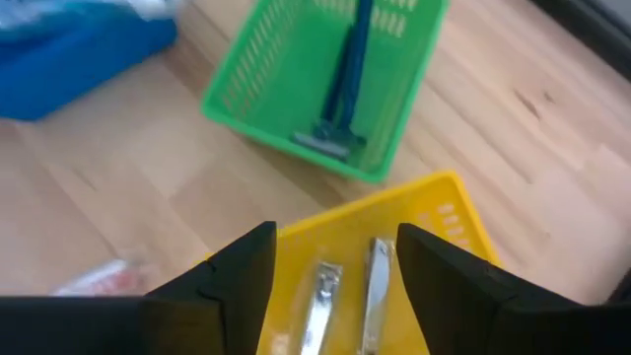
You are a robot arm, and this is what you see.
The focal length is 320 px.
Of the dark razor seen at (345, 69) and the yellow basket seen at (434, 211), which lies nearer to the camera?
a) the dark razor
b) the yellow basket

b)

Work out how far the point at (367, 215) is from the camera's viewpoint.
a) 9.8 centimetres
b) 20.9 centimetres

b)

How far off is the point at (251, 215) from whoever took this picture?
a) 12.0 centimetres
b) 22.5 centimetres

b)

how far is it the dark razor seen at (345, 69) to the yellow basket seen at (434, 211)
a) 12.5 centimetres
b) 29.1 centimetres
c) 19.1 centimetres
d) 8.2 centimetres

a)

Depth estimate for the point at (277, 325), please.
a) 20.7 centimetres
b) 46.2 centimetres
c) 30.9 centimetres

a)

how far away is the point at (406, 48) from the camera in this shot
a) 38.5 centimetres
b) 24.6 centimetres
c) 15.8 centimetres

b)

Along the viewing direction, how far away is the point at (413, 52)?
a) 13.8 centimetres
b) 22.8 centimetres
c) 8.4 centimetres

b)

